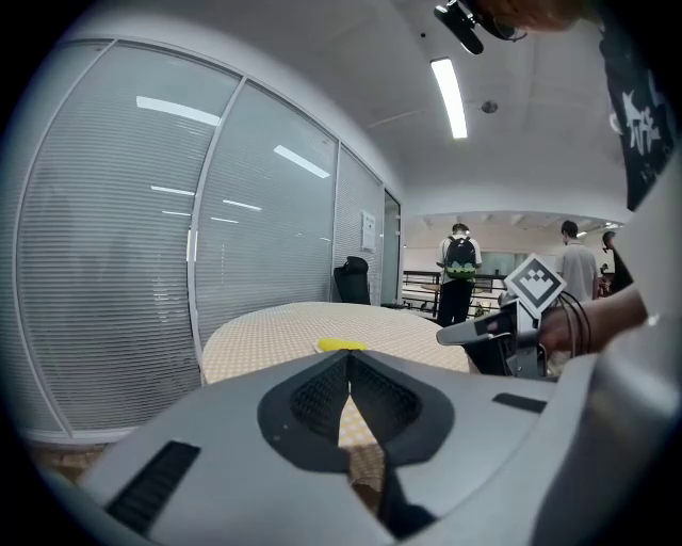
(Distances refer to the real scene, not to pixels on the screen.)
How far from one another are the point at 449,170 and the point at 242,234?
350.1 centimetres

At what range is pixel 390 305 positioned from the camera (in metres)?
1.599

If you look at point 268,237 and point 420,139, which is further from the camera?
point 420,139

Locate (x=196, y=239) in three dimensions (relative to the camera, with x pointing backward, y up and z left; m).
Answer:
(-0.649, 0.169, 0.744)

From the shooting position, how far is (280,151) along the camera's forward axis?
0.963 m

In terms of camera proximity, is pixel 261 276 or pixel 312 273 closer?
pixel 261 276

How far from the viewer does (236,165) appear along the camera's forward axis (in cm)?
74.9

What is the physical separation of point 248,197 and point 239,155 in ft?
0.922

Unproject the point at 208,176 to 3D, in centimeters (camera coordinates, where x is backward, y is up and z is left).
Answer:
(-64.2, 51.8, 72.3)

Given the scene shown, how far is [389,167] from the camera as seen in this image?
8.046ft

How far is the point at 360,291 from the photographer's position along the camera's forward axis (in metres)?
1.560

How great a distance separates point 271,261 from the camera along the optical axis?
3.309 feet

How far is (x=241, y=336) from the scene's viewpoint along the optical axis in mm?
508

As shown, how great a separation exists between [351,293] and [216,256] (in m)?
1.068

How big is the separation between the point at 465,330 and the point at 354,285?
133.1 cm

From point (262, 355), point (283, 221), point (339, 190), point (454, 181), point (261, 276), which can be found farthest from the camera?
point (454, 181)

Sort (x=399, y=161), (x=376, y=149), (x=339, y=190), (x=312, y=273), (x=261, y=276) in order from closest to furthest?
1. (x=261, y=276)
2. (x=312, y=273)
3. (x=339, y=190)
4. (x=376, y=149)
5. (x=399, y=161)

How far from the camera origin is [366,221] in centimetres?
190.2

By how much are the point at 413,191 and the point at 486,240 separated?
2374 mm

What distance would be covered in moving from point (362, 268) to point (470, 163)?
299.4cm

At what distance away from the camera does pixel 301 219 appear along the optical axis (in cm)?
117.1

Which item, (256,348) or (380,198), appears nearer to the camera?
(256,348)

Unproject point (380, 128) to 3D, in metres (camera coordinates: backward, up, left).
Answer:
(-2.100, 2.379, -0.635)
